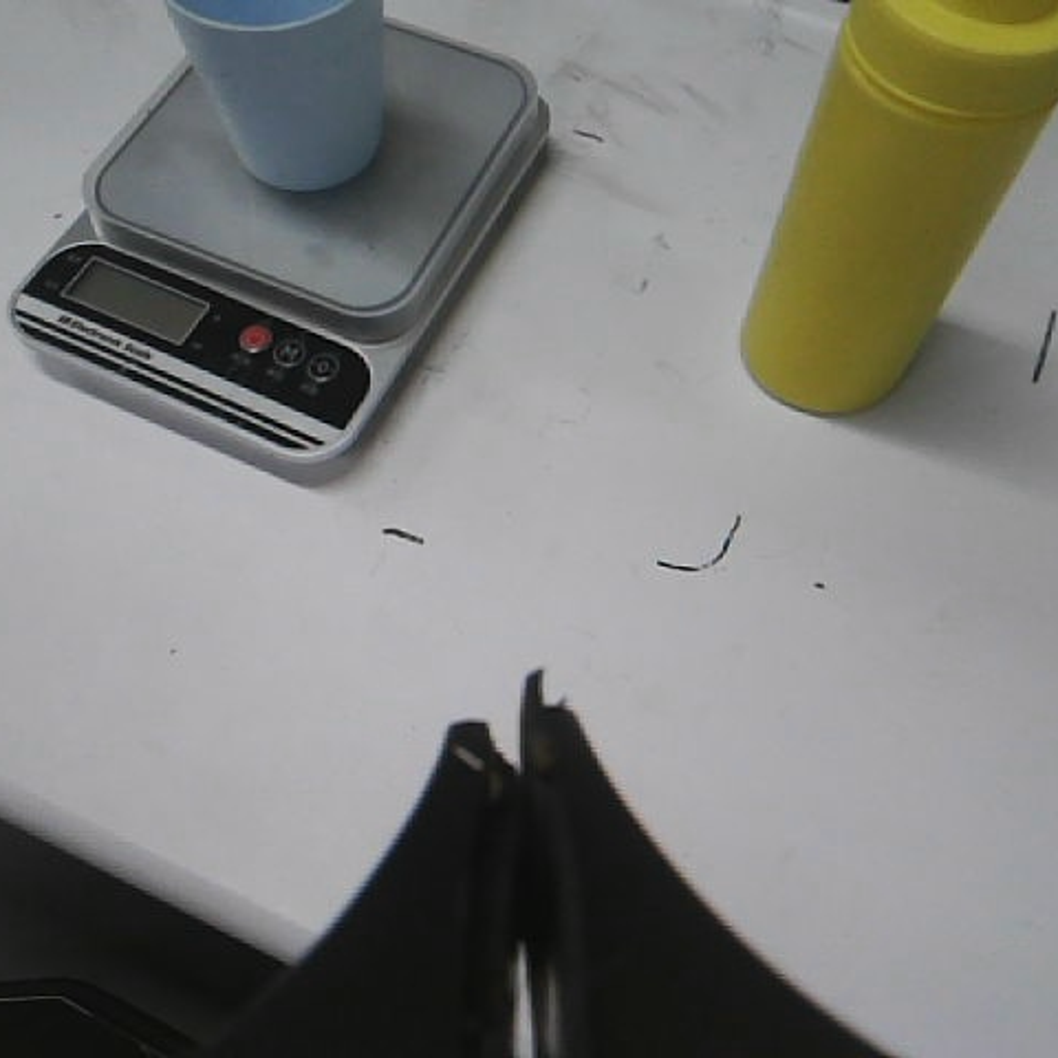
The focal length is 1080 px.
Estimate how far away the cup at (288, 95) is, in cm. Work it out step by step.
True size ≈ 6.0 cm
Edge pixels: (210, 95), (382, 95)
Size in pixels = 382 - 210 = 172 px
Distance from the camera = focal length × true size / size in pixels = 1080 × 6.0 / 172 = 37.7 cm
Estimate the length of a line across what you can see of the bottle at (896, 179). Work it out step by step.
True size ≈ 5.8 cm
Edge pixels: (806, 137), (986, 221)
Size in pixels = √((986 - 806)² + (221 - 137)²) = 199 px
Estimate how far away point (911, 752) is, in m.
0.353
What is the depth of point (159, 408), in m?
0.405
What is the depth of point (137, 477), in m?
0.400
